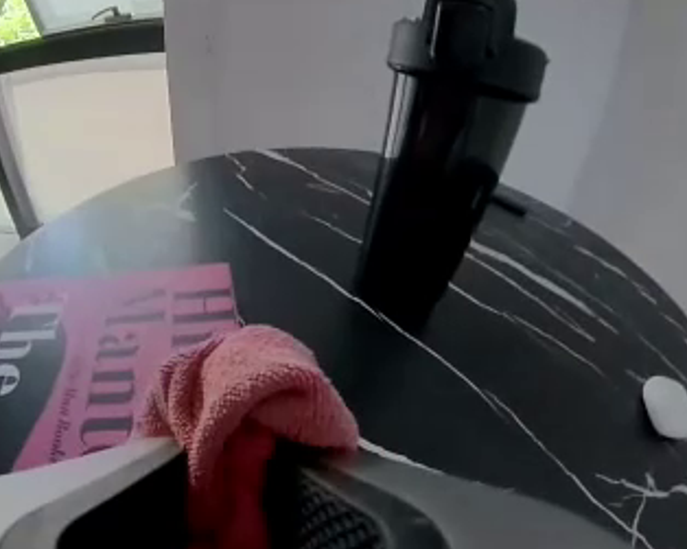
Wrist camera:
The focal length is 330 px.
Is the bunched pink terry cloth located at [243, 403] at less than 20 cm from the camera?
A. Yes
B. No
A.
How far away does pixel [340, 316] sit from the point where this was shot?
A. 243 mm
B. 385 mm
A.
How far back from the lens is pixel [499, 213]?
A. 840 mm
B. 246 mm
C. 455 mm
C.
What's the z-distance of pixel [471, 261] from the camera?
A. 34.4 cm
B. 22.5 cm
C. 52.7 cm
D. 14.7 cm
A.
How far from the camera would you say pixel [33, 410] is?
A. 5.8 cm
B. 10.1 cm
B.
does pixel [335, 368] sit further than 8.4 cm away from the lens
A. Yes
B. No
A.
